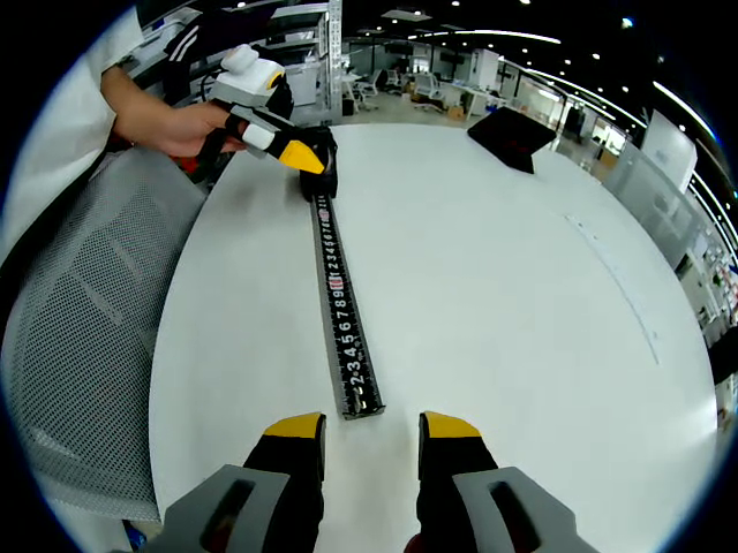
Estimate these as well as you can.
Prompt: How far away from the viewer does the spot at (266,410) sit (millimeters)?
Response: 141 mm.

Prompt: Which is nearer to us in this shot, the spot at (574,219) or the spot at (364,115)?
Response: The spot at (574,219).

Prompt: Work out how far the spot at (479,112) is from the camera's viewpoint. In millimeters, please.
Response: 3280 mm.

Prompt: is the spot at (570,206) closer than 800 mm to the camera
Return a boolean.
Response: True

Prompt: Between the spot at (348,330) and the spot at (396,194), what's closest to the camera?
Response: The spot at (348,330).

